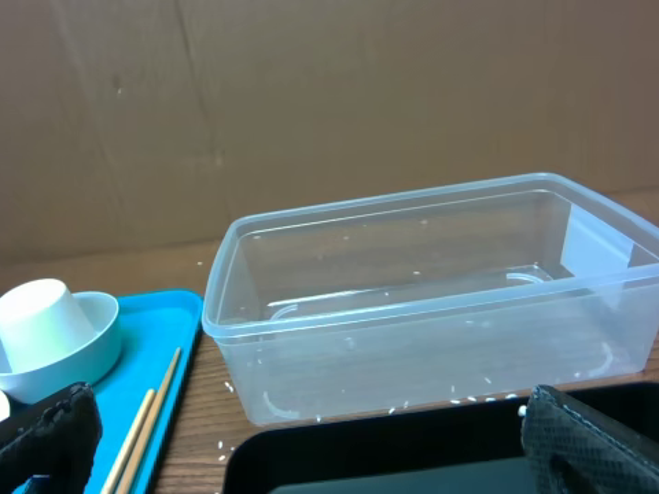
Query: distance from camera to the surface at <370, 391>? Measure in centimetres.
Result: 31.6
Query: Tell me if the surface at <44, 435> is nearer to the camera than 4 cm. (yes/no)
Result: No.
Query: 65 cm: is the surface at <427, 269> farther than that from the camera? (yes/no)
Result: No.
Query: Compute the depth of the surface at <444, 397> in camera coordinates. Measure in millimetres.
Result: 324
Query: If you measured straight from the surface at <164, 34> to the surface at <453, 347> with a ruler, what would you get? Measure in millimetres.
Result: 479
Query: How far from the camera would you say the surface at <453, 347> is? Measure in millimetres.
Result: 298
